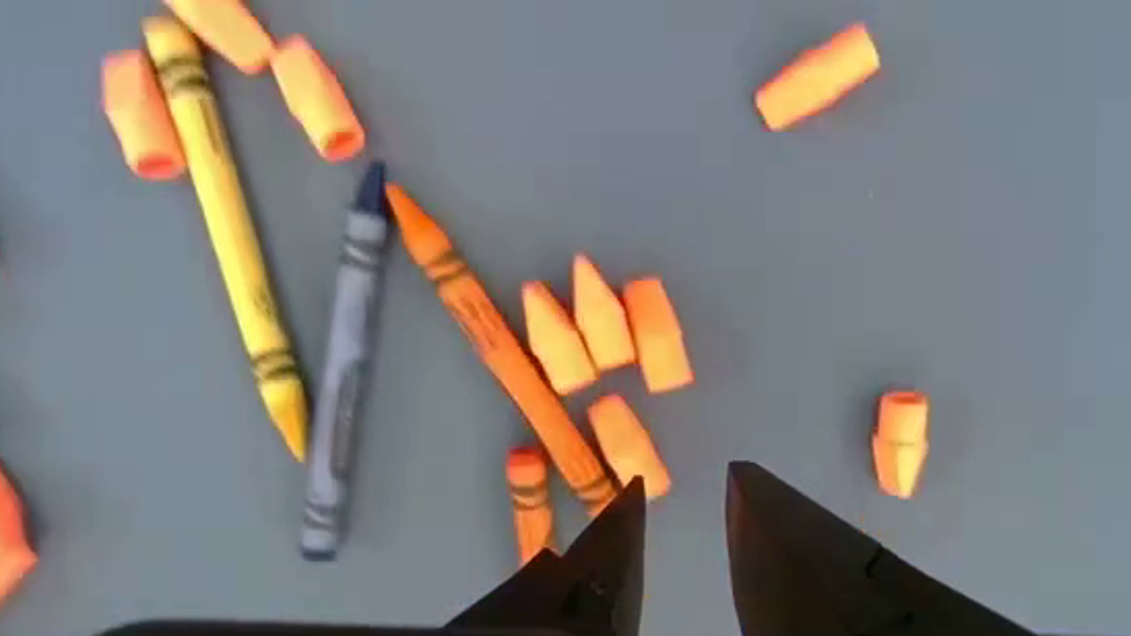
(1) How wide is the short orange stub at pixel (832, 69), for grasping purposes? Roughly is fine.
Solution: roughly 12mm
(2) Tell me the distance between the camera and the yellow crayon at pixel (172, 44). Roughly is fine.
Solution: roughly 131mm
